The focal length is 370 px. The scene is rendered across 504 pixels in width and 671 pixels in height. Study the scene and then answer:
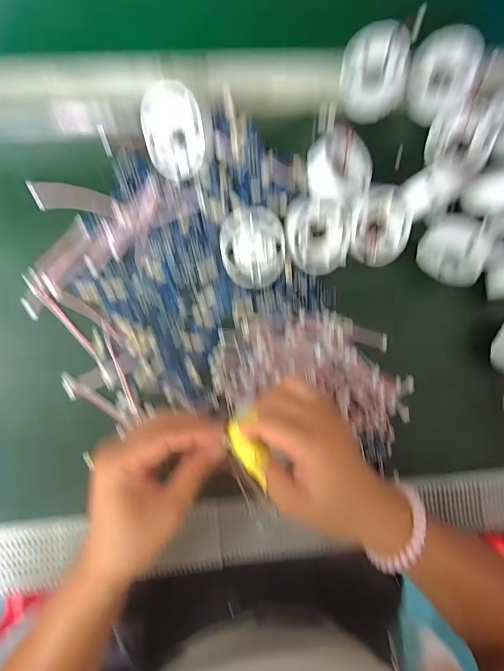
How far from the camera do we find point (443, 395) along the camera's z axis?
0.422 meters

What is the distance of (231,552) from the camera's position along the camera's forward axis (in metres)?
0.325

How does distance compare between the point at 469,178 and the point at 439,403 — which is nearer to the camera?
the point at 469,178

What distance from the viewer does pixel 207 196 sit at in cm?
33.3

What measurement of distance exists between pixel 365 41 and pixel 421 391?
1.166 ft

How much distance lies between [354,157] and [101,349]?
277 mm

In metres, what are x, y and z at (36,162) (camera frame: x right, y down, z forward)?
(-0.190, -0.153, 0.331)

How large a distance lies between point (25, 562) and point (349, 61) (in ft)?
1.749

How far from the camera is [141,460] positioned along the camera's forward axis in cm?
23.9

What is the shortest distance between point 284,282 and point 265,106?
168mm

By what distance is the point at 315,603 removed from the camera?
1.290 feet

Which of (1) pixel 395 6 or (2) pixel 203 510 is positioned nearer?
(2) pixel 203 510

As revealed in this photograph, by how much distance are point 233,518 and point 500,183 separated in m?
0.371

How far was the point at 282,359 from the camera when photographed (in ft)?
1.087

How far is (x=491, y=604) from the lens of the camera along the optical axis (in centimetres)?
26.6

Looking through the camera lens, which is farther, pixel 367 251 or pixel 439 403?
pixel 439 403

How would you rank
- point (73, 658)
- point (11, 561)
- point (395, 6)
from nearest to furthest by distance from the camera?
point (73, 658)
point (11, 561)
point (395, 6)

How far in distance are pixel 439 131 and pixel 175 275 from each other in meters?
0.268

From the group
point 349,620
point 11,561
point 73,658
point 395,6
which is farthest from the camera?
point 395,6

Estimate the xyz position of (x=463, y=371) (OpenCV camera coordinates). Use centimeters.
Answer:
(22.9, 3.9, 40.3)

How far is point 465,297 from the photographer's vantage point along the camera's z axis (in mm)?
388

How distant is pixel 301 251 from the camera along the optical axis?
32.3cm

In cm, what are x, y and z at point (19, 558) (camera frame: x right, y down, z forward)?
(-21.2, 20.4, 33.3)
